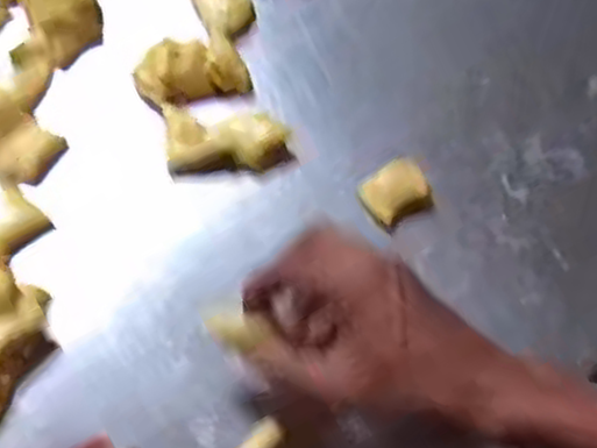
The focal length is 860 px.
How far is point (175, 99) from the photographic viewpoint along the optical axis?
0.599m

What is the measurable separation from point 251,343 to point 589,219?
257 millimetres

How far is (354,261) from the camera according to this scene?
16.61 inches

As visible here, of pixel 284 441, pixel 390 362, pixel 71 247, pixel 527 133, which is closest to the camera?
pixel 390 362

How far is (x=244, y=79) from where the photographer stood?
60.7cm

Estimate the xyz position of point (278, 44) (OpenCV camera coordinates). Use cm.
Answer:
(-1.5, -13.1, 64.5)

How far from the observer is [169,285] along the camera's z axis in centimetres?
53.6

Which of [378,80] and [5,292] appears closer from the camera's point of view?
[5,292]

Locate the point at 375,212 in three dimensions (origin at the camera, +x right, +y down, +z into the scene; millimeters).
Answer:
(50, -7, 562)

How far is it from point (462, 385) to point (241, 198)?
228 millimetres

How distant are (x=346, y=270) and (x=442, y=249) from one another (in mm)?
161

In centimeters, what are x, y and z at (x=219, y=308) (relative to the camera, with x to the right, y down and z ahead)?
(-4.9, 5.3, 52.7)

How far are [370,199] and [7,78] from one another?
273 millimetres

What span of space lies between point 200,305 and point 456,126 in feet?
0.729

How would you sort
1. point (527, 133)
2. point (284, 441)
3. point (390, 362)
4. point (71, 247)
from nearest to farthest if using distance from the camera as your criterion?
point (390, 362) < point (284, 441) < point (71, 247) < point (527, 133)

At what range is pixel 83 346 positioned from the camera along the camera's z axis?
51.5cm

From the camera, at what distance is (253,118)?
593 millimetres

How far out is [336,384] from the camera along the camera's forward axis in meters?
0.423

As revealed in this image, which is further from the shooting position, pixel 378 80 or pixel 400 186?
pixel 378 80

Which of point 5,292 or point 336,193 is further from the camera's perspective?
point 336,193

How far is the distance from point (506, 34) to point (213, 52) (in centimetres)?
22.3

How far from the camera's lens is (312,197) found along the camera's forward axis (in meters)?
0.573

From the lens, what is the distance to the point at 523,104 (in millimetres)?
618
